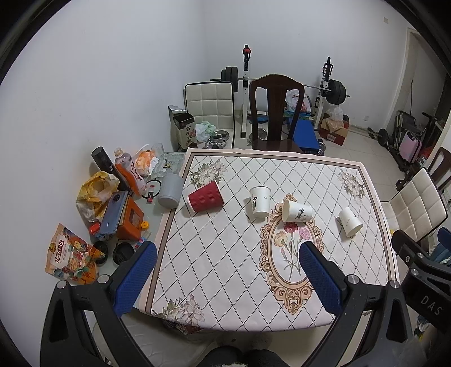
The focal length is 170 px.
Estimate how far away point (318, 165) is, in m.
0.720
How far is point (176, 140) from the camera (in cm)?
126.8
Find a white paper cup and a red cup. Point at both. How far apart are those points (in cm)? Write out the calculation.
White paper cup: at (351, 224), depth ≈ 47.0 cm
Red cup: at (207, 198), depth ≈ 56.3 cm
Offset across the image ≈ 49.6 cm
Depth offset = 56.3 - 47.0 = 9.3 cm
Straight-line distance = √(offset across the image² + depth offset²) = √(49.6² + 9.3²) = 50.5 cm
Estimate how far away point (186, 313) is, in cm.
39.9
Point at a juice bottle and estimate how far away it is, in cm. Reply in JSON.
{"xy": [124, 163], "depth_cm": 53.2}
